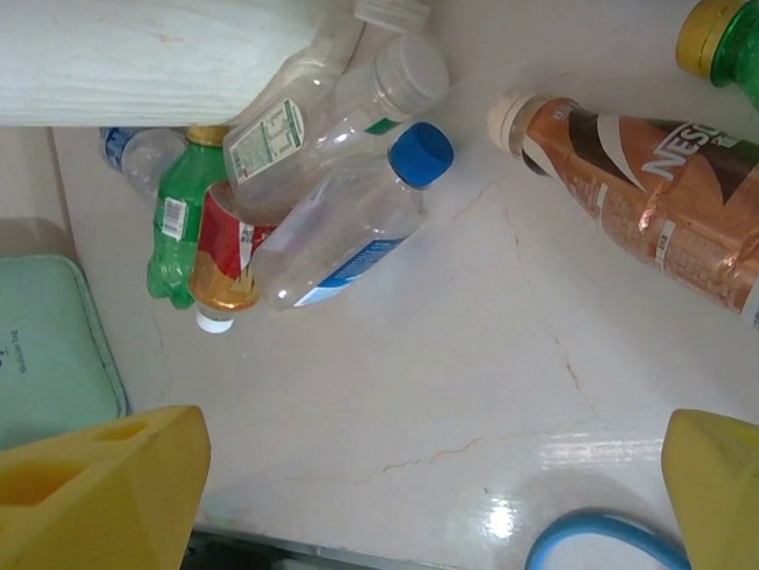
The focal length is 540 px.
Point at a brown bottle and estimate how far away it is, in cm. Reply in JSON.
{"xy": [678, 221], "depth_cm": 18.3}
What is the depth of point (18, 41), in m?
0.22
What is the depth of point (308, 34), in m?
0.32
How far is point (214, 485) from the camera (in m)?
0.54
